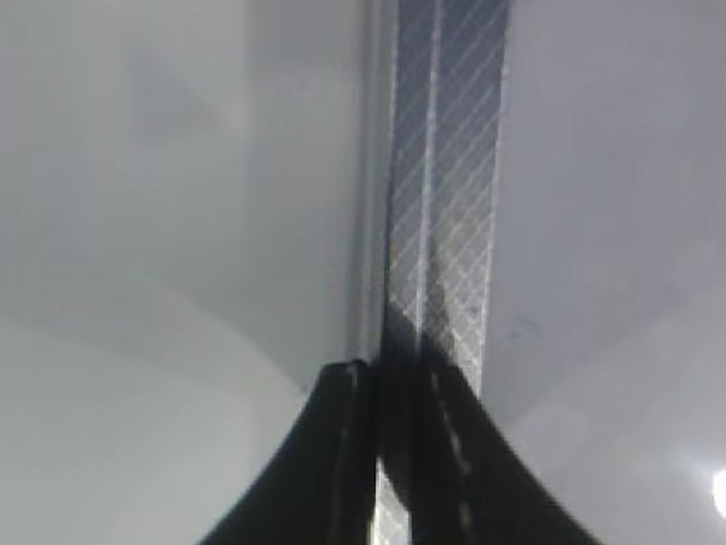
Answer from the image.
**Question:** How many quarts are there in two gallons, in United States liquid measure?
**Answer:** Eight quarts

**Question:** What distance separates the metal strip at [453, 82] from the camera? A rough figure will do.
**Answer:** About 120mm

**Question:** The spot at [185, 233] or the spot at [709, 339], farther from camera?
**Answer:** The spot at [709, 339]

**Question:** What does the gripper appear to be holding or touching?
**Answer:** A long strip with a crosshatched pattern

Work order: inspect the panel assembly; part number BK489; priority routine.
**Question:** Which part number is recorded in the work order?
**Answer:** The recorded part number is BK489.

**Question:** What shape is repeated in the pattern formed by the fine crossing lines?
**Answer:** Diamonds

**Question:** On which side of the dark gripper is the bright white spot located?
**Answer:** To the right of it

